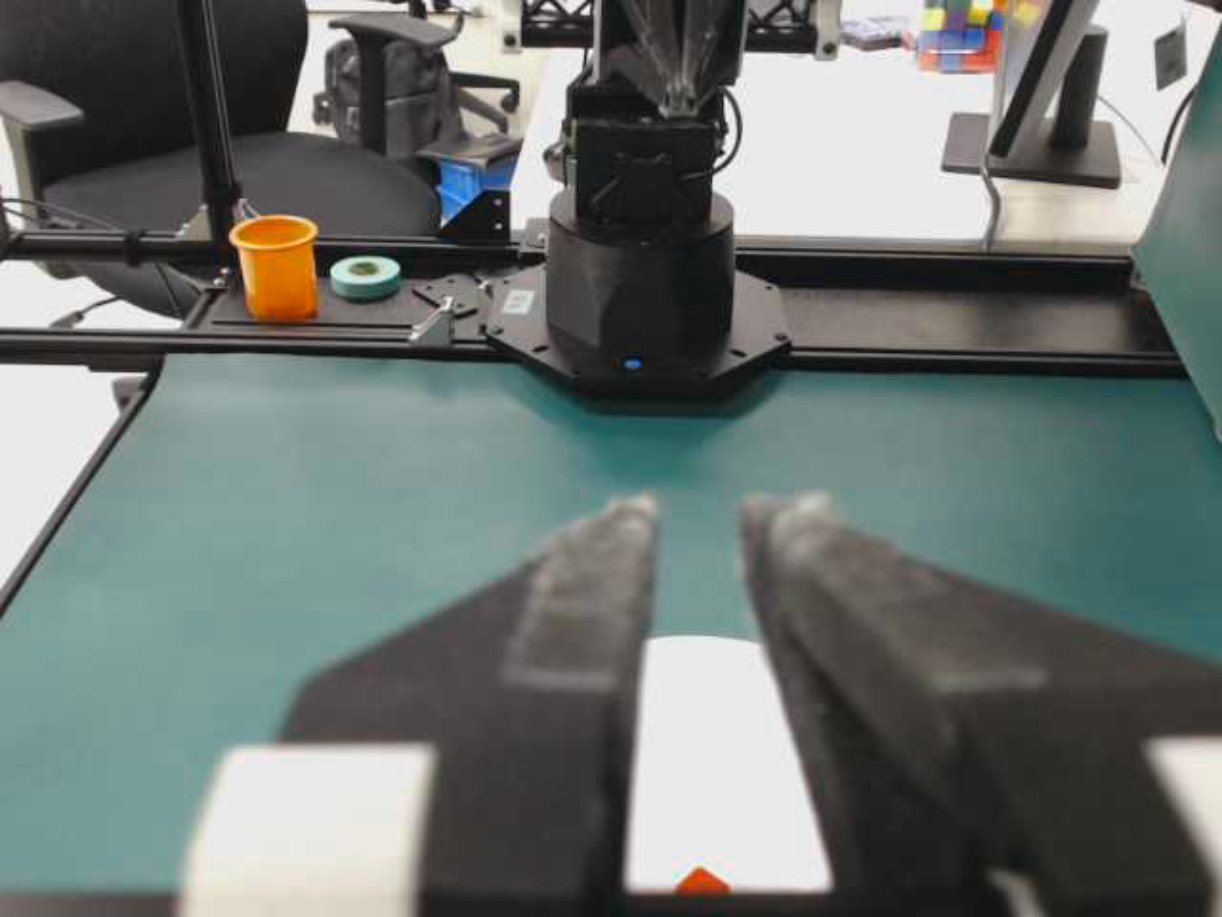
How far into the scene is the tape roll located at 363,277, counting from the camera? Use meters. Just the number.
0.836
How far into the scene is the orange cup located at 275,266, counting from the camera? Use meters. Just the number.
0.784
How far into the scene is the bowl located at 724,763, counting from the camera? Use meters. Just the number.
0.493
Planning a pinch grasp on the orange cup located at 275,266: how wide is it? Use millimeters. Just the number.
47
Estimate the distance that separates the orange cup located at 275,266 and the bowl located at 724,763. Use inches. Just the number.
18.1
